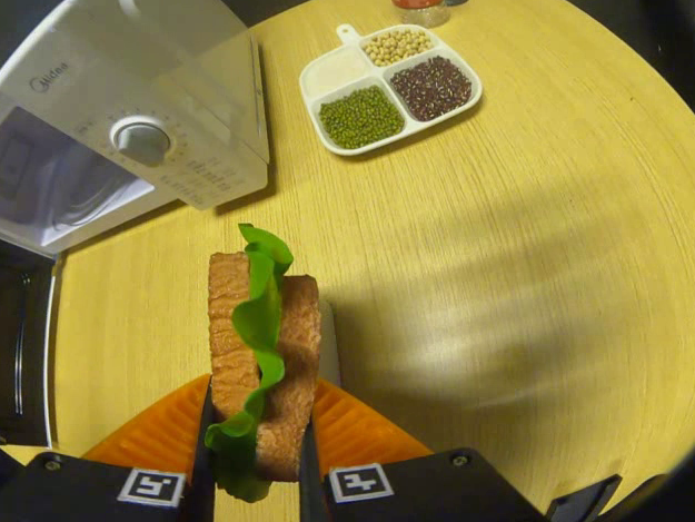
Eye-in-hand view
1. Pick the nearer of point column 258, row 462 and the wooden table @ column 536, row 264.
point column 258, row 462
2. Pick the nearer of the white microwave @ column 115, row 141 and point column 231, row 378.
point column 231, row 378
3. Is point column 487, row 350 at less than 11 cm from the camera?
no
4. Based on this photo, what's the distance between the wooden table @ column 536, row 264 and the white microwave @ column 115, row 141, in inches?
12.4 in
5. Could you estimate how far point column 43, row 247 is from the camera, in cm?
39.5 cm
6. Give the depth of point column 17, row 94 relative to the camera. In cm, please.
12.5 cm
